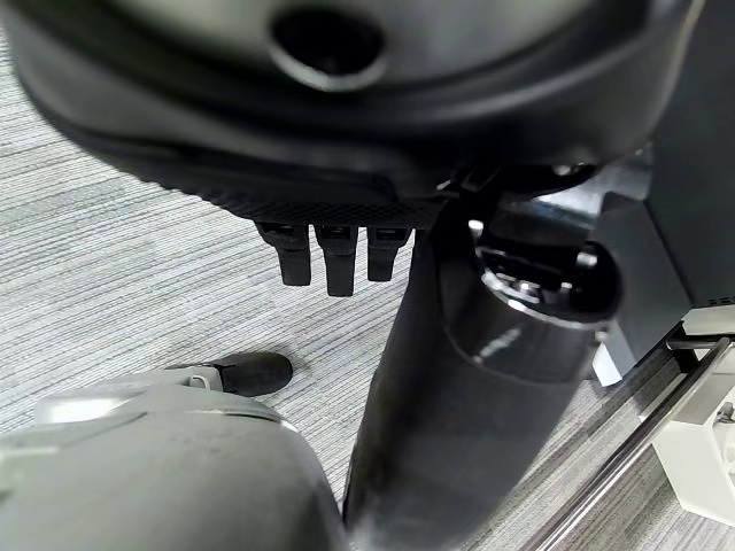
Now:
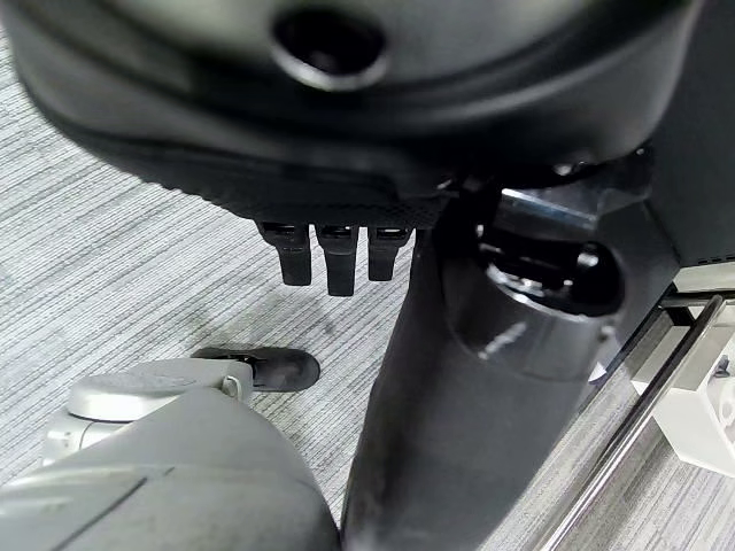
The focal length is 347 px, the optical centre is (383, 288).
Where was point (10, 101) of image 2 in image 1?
hidden
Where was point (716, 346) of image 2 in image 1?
[721, 387]
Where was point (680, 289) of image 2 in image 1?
[688, 332]
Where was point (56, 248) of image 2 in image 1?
hidden
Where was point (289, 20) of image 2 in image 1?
on the gripper
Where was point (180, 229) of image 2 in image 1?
hidden
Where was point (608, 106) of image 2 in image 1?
on the gripper
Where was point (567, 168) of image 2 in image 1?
on the gripper
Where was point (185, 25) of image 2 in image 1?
on the gripper
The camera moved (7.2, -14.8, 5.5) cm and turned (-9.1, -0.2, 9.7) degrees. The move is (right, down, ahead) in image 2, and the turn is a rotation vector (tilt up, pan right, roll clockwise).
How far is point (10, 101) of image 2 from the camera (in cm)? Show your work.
Match in image 1: hidden, so can't triangulate
Depth ≈ 48.9 cm
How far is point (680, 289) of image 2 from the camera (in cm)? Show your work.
Match in image 1: (688, 332)
Lens distortion: small
Without the rotation = (688, 332) rotated by (9.1, 0.2, -9.7) degrees = (690, 225)
Shift in y = 225 - 289 = -64 px
Pixels from centre = 225 - 288 = -63 px
Depth = (focal length · move down - pixels from centre · move ahead) / shift = (347 · (-14.8) - (-63) · 5.5) / (-64) = (-5135.6 - (-346.5)) / (-64) = -4789.1 / (-64) = 74.8 cm
